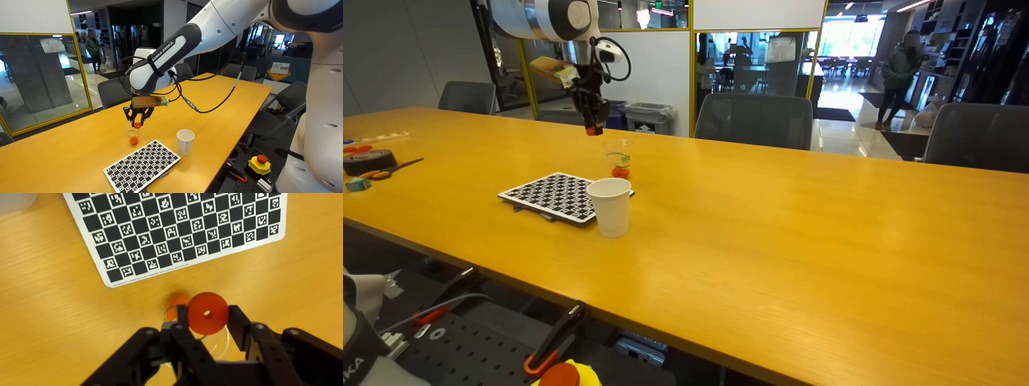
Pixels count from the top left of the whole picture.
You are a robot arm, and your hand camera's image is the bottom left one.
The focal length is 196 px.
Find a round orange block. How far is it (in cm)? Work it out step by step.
Pixel: (208, 323)
Endpoints: (207, 292), (209, 335)
Apparent size = √((209 − 207)² + (335 − 292)²) = 43 px
Real size ≈ 3.5 cm
Distance from the camera = focal length × real size ÷ apparent size = 196 × 3.5 ÷ 43 = 16.0 cm
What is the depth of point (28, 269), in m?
0.287
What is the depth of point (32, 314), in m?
0.316
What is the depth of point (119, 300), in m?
0.329
